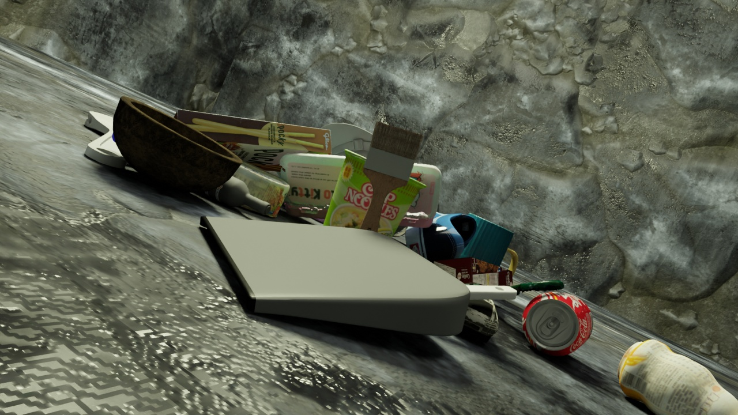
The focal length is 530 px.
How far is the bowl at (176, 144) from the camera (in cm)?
50.1
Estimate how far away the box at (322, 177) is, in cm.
68.3
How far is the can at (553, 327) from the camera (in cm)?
56.9
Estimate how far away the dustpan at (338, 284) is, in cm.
40.3
